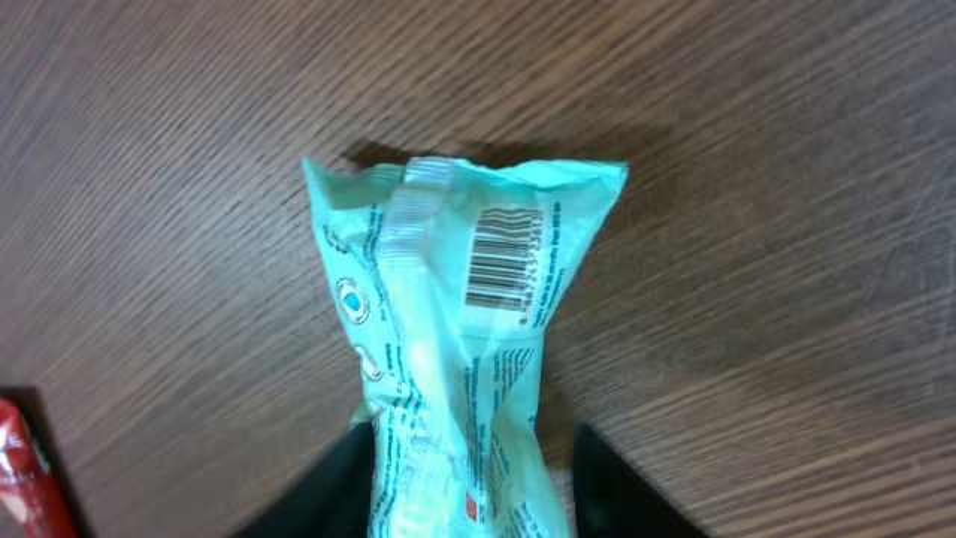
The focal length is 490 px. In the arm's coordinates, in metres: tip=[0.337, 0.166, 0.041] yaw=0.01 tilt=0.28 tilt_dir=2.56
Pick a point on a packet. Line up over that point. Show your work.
Packet: pixel (453, 238)
Where the gripper would land: (472, 445)
Offset right in the picture: about -0.006 m
Offset up in the picture: about 0.039 m
Picture right, in the arm's axes = (cos(yaw), sin(yaw)) = (cos(0.01), sin(0.01)) = (1.000, 0.010)
Picture up, in the arm's axes = (-sin(yaw), cos(yaw)) = (-0.010, 1.000)
Move = offset right * picture right + offset up * picture up = -0.006 * (1.000, 0.010) + 0.039 * (-0.010, 1.000) = (-0.006, 0.039) m
Goal = tip + move = (0.337, 0.166) + (-0.006, 0.039) = (0.331, 0.205) m
Length of the move = sqrt((-0.006)^2 + 0.039^2) = 0.039 m
Lined up before the move (within 0.02 m)? 0.039 >= 0.02, so no
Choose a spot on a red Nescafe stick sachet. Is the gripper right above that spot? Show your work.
Red Nescafe stick sachet: pixel (32, 495)
Where the gripper would land: (472, 445)
Offset right in the picture: about -0.211 m
Offset up in the picture: about -0.094 m
Picture right, in the arm's axes = (cos(yaw), sin(yaw)) = (cos(0.01), sin(0.01)) = (1.000, 0.010)
Picture up, in the arm's axes = (-sin(yaw), cos(yaw)) = (-0.010, 1.000)
Move = offset right * picture right + offset up * picture up = -0.211 * (1.000, 0.010) + (-0.094) * (-0.010, 1.000) = (-0.210, -0.096) m
Goal = tip + move = (0.337, 0.166) + (-0.210, -0.096) = (0.127, 0.070) m
Length of the move = sqrt((-0.210)^2 + (-0.096)^2) = 0.231 m
Lined up (within 0.02 m)? 0.231 >= 0.02, so no
